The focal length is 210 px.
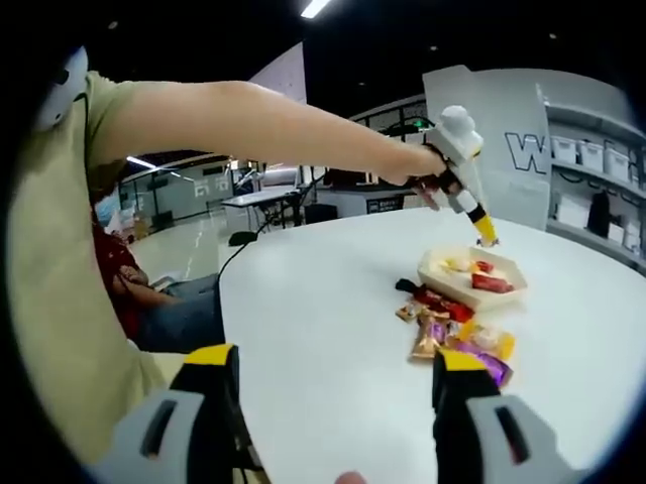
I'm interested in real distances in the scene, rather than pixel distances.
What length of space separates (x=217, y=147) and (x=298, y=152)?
90 mm

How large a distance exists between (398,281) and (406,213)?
68.7cm

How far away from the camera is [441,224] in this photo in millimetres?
720

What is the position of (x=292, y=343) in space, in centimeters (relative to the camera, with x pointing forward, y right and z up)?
(22.7, -4.7, -10.3)

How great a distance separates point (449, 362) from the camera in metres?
0.084

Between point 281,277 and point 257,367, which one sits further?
point 281,277

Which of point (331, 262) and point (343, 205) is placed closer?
point (331, 262)

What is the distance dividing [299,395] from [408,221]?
0.751 metres

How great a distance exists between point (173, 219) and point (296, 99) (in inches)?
196.56

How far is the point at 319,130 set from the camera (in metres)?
0.199

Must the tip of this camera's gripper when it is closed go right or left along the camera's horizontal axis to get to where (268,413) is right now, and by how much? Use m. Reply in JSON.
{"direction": "left", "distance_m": 0.066}

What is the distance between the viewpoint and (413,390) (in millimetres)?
152

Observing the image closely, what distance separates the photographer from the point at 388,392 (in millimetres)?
155

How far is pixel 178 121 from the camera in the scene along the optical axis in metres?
0.134

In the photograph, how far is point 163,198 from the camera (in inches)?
147.63

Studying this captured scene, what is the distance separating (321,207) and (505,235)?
2.300m

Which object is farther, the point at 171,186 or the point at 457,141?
the point at 171,186

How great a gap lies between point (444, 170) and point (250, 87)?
25.6 centimetres

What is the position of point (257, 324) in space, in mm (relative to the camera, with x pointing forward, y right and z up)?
(261, -100, -94)

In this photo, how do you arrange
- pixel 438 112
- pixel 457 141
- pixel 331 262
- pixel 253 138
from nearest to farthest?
1. pixel 253 138
2. pixel 457 141
3. pixel 331 262
4. pixel 438 112

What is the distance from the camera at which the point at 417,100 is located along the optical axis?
108.03 inches

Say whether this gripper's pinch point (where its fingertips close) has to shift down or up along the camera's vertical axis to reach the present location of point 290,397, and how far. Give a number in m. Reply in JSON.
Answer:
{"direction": "down", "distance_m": 0.074}

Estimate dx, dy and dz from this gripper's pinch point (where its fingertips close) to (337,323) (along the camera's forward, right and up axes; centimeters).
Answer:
(13.1, -0.5, -3.2)

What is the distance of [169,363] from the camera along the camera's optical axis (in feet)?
0.781

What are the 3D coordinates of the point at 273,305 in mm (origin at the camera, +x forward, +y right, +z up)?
(303, -89, -76)

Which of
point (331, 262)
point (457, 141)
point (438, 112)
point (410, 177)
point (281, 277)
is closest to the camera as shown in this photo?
point (457, 141)

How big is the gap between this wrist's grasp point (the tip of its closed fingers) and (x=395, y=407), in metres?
0.086
